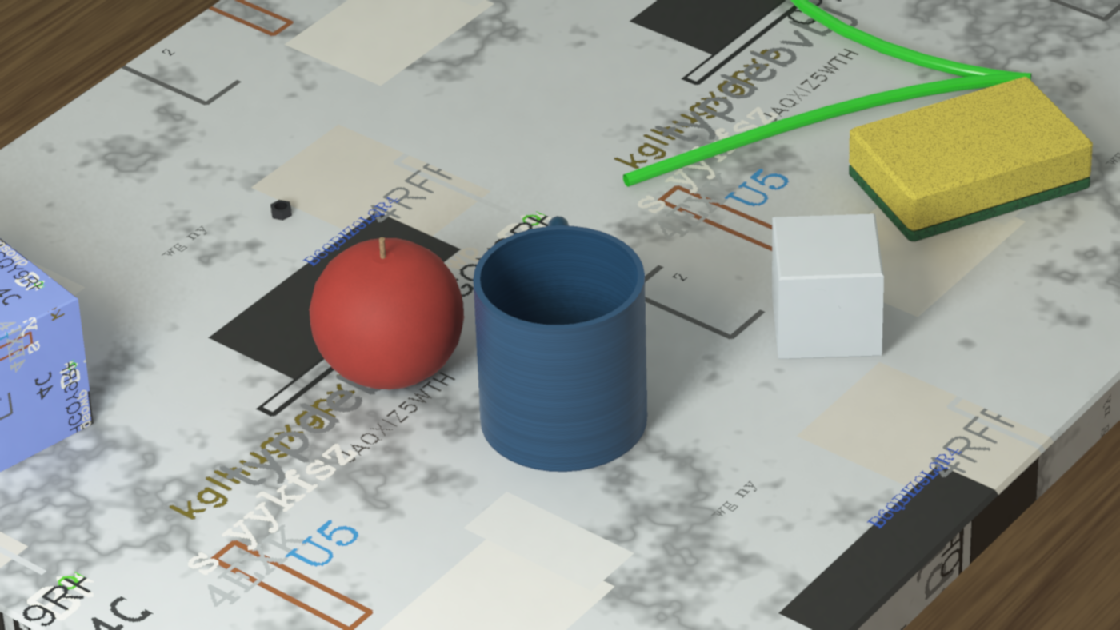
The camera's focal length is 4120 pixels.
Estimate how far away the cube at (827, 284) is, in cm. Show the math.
Real span ≈ 6.6 cm
Opposite edges: (825, 216), (830, 356)
Span in pixels = √((830 - 825)² + (356 - 216)²) = 140 px
Depth = focal length · real span / span in pixels = 4120 · 6.6 / 140 = 194.2 cm
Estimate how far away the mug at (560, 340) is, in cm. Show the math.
Real span ≈ 11.9 cm
Opposite edges: (556, 216), (566, 471)
Span in pixels = √((566 - 556)² + (471 - 216)²) = 255 px
Depth = focal length · real span / span in pixels = 4120 · 11.9 / 255 = 192.3 cm
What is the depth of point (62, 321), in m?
1.84
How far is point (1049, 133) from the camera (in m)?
2.00
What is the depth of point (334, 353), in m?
1.87
